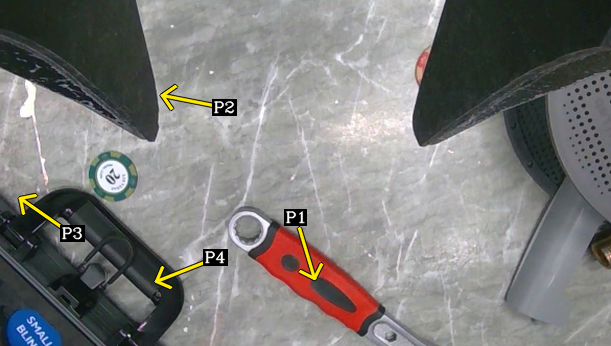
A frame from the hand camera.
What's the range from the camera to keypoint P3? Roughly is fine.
Approx. 355 mm.
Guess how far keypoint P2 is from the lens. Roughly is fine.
Approx. 337 mm.
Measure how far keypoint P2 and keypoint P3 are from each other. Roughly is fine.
Approx. 151 mm.
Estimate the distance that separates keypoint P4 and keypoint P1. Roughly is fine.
Approx. 122 mm.
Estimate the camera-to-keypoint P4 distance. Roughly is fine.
Approx. 339 mm.
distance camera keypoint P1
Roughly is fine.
Approx. 337 mm.
